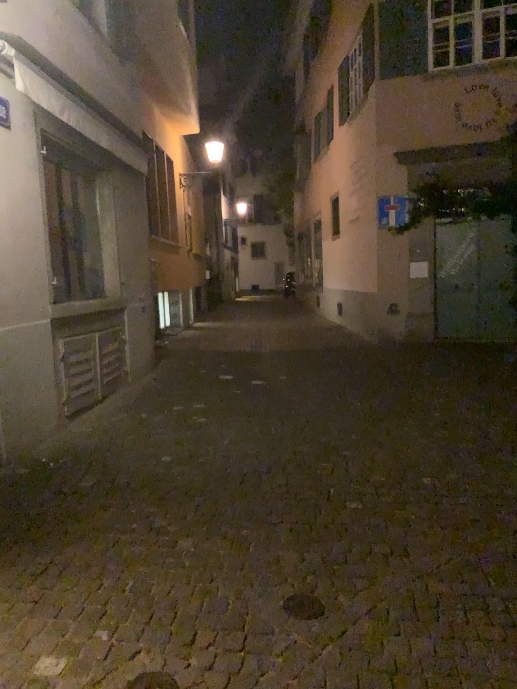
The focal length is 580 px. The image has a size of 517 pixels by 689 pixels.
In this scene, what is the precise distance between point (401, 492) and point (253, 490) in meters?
0.97

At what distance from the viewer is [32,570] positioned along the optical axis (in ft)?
9.07

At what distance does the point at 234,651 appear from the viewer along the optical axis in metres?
2.23

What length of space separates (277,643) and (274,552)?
0.71 meters

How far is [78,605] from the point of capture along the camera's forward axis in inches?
97.7

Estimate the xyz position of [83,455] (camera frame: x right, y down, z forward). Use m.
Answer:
(-1.33, 0.90, 4.41)

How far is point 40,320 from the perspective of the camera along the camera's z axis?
468 cm

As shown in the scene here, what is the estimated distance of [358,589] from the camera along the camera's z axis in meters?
2.67

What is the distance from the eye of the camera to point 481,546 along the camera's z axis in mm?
3078

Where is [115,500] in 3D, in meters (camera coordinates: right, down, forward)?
(-0.88, 1.02, 3.59)

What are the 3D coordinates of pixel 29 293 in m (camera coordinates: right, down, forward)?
(-1.83, -0.35, 4.62)

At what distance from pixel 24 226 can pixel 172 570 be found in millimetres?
3066

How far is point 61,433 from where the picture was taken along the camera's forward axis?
496 cm

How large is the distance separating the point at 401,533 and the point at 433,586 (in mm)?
535

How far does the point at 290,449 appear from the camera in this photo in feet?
15.1

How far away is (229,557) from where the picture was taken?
9.59 ft

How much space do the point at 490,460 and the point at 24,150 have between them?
14.3ft
